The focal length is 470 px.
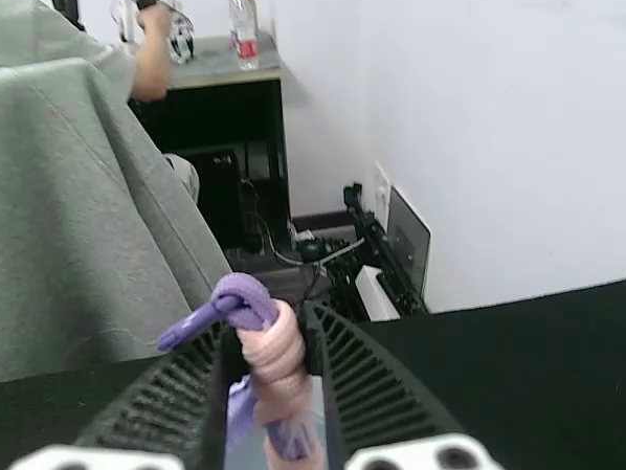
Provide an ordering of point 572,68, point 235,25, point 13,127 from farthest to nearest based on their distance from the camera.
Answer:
point 235,25, point 572,68, point 13,127

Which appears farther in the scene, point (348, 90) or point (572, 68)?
point (348, 90)

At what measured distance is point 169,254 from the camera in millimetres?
607

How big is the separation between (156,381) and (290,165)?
5.648ft

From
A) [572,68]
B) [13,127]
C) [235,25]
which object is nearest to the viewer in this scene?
[13,127]

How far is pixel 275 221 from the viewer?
75.30 inches

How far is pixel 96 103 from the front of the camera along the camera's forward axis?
508 mm

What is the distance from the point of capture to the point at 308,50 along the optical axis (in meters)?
1.545

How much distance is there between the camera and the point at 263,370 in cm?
12.4

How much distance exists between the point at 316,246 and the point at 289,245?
0.371 ft

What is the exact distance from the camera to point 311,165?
179.1 cm

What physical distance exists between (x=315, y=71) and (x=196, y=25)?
0.452m

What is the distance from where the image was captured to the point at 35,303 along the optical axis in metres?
0.537

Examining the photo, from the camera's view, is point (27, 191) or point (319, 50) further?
point (319, 50)

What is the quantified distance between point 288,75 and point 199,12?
0.378 metres

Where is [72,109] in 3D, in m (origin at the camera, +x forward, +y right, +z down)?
(0.489, -0.249, -0.130)

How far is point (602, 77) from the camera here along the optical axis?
640 mm

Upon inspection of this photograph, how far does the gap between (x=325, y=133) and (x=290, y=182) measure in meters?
0.245

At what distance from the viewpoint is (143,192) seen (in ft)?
1.846

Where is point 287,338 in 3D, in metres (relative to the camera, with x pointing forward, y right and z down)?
(0.125, -0.007, 0.027)

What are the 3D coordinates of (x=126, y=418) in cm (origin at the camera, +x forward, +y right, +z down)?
(8.4, -3.3, 3.2)

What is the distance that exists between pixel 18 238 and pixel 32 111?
13.7 centimetres

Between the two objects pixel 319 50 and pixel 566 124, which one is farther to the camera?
pixel 319 50
